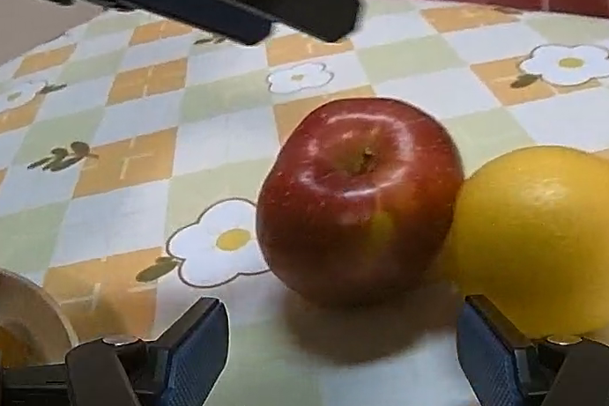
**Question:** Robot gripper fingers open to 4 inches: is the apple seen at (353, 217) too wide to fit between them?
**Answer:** no

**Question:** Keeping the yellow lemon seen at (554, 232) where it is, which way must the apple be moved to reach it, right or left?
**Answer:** right

